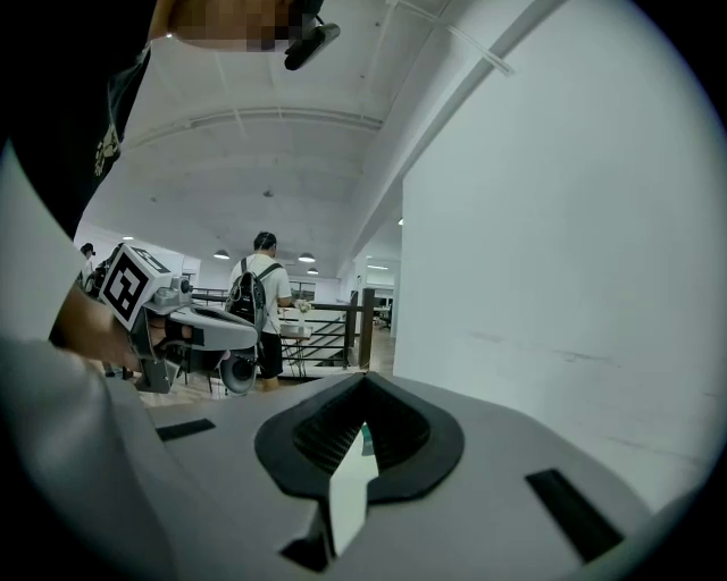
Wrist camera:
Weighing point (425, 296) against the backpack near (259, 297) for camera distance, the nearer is point (425, 296).
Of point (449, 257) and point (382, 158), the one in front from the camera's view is point (449, 257).
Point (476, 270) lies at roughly 0.556 meters from the camera.
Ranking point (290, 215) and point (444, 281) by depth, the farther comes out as point (290, 215).
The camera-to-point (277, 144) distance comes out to 2.324 meters.
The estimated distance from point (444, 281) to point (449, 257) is 0.114 meters.
